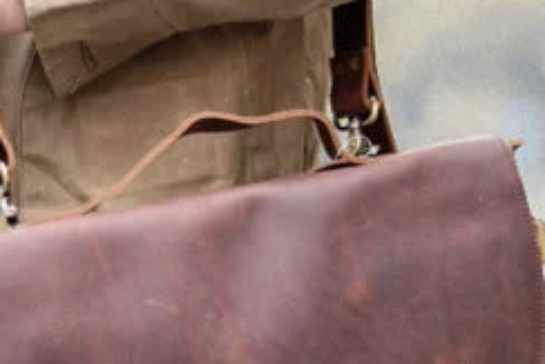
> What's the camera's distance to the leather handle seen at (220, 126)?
approx. 5.3ft
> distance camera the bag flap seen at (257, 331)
approx. 5.3ft
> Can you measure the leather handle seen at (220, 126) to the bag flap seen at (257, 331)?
approx. 0.4ft
